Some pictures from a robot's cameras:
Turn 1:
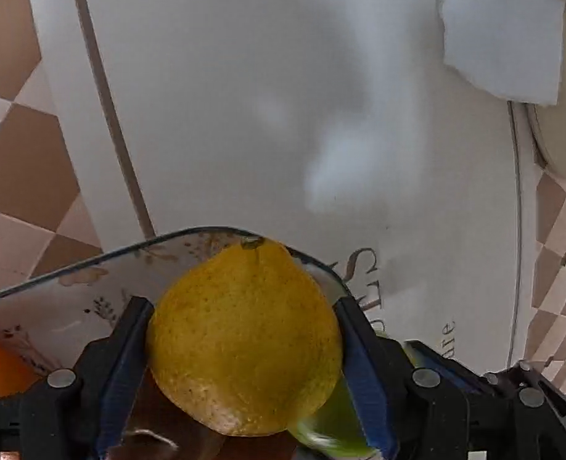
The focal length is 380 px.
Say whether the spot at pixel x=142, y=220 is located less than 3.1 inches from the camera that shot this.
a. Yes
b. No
b. No
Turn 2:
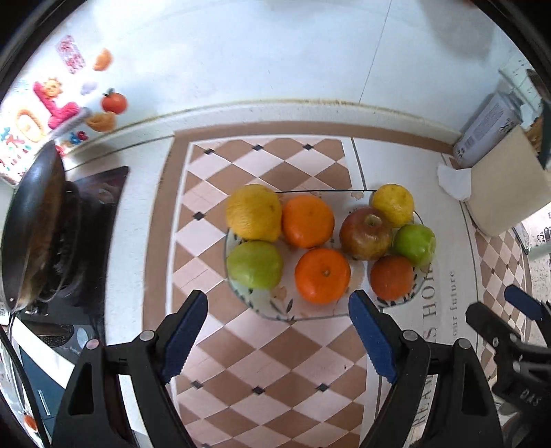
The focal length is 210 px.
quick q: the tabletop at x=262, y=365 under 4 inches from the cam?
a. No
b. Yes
a. No
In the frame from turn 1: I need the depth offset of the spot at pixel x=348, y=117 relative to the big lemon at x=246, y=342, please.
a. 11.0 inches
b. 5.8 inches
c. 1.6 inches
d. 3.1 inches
d. 3.1 inches
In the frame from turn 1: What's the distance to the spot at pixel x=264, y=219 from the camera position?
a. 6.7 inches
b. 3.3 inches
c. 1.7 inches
a. 6.7 inches
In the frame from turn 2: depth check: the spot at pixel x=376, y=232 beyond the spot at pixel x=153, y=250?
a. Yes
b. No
b. No
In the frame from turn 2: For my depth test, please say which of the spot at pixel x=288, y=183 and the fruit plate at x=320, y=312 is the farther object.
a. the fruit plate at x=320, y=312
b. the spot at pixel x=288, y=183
b. the spot at pixel x=288, y=183
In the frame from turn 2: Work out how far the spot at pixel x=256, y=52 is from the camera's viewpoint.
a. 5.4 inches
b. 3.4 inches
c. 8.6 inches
c. 8.6 inches
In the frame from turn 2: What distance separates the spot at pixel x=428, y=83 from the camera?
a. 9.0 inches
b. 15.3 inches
a. 9.0 inches
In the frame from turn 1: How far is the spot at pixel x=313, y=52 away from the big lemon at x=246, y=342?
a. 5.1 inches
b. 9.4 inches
a. 5.1 inches
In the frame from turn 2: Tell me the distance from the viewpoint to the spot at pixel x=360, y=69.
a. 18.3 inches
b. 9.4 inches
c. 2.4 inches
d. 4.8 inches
b. 9.4 inches
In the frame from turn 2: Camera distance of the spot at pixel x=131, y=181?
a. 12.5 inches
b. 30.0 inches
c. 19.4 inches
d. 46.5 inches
a. 12.5 inches
